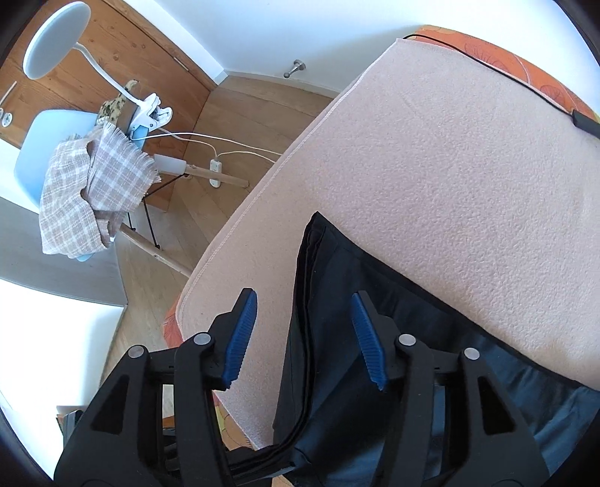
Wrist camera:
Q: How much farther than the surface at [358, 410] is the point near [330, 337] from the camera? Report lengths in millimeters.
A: 36
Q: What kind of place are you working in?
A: It's an indoor room with a wood-look floor, white walls and a chair beside a pale pinkish padded surface.
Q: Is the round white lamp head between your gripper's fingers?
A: No, it isn't.
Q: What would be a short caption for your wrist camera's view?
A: Gripper above dark fabric on a padded surface
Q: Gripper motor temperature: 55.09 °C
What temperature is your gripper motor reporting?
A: 55.09 °C
